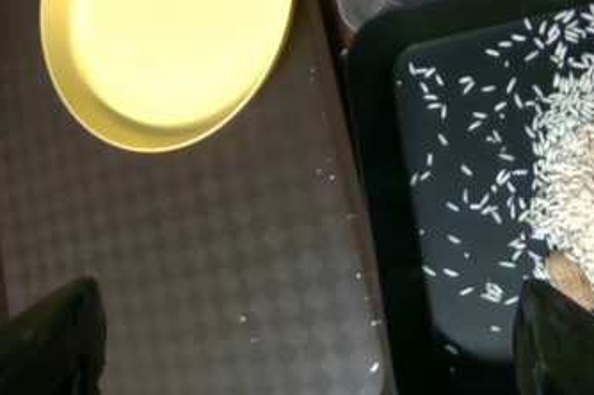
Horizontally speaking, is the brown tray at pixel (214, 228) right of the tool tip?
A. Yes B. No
B.
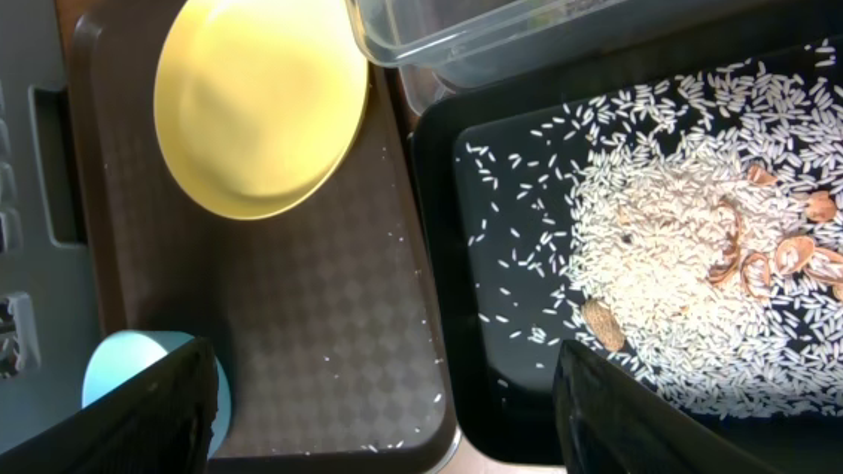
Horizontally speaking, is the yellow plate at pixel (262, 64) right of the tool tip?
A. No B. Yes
A.
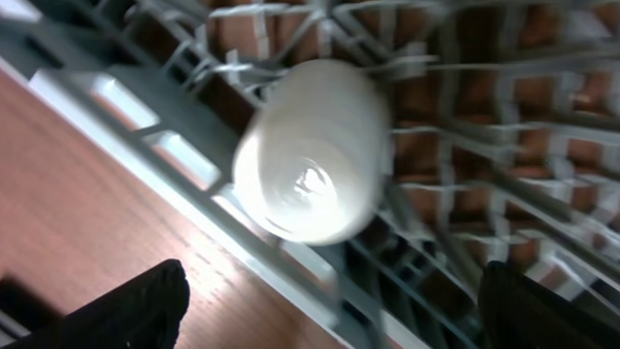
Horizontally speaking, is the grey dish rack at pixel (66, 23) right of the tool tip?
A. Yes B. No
B.
